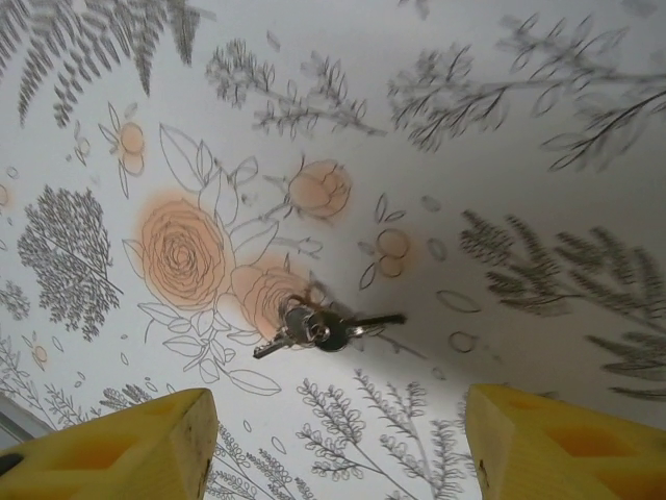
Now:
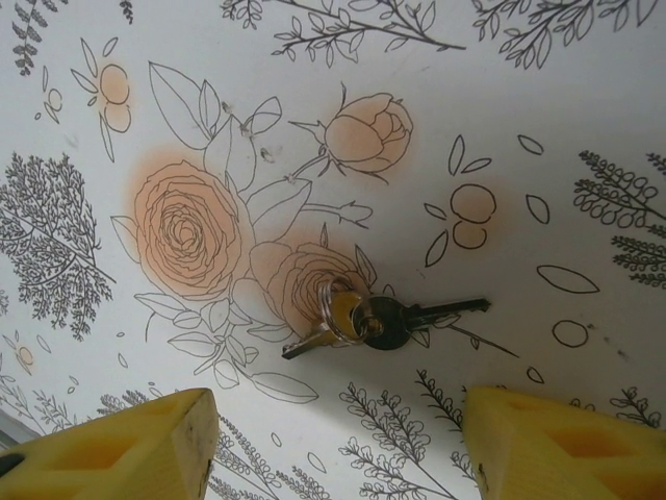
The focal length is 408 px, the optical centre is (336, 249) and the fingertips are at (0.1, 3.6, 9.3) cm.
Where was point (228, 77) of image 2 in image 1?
[219, 140]
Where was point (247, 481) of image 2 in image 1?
[222, 463]
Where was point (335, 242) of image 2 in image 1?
[295, 267]
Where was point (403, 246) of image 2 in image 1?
[344, 273]
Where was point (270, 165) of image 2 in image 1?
[248, 207]
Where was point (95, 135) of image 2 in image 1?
[114, 176]
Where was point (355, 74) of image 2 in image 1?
[311, 145]
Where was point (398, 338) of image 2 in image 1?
[339, 343]
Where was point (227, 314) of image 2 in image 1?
[211, 321]
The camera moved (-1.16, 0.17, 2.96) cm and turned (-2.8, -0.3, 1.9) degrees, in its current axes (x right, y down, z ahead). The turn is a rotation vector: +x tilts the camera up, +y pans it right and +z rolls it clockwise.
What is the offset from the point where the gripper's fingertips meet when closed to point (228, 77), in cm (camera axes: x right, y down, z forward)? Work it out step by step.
Match in image 1: (219, 140)
Lens distortion: small
Corrected for the turn = (219, 140) rotated by (2.8, 0.3, -1.9) degrees = (216, 123)
Shift in y = 123 − 77 = 46 px
Pixels from centre = 123 − 249 = -126 px
Depth = (focal length × move down − pixels from centre × move ahead) / shift = (408 × 0.17 − (-126) × 2.96) / 46 = (69.36 − (-372.96)) / 46 = 442.32 / 46 = 9.6 cm
Right of the camera = (x − centre x) × depth / focal length = (228 − 336) × 9.6 / 408 = -2.5 cm
Down from the camera = (y − centre y) × depth / focal length = (77 − 249) × 9.6 / 408 = -4.0 cm
Offset = (right, down, depth) − fingertips = (-2.5, -4.0, 9.6) − (0.1, 3.6, 9.3) = (-2.6, -7.6, 0.3) cm
Is that point where the fingertips would close? no
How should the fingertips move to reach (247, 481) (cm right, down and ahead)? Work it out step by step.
Match in image 1: (222, 463)
Lens distortion: small
Corrected for the turn = (222, 463) rotated by (2.8, 0.3, -1.9) degrees = (234, 441)
Shift in y = 441 − 481 = -40 px
Pixels from centre = 441 − 249 = 192 px
Depth = (focal length × move down − pixels from centre × move ahead) / shift = (408 × 0.17 − 192 × 2.96) / (-40) = (69.36 − 568.32) / (-40) = -498.96 / (-40) = 12.5 cm
Right of the camera = (x − centre x) × depth / focal length = (247 − 336) × 12.5 / 408 = -2.7 cm
Down from the camera = (y − centre y) × depth / focal length = (481 − 249) × 12.5 / 408 = 7.1 cm
Offset = (right, down, depth) − fingertips = (-2.7, 7.1, 12.5) − (0.1, 3.6, 9.3) = (-2.8, 3.5, 3.2) cm
Is that point where the fingertips would close? no
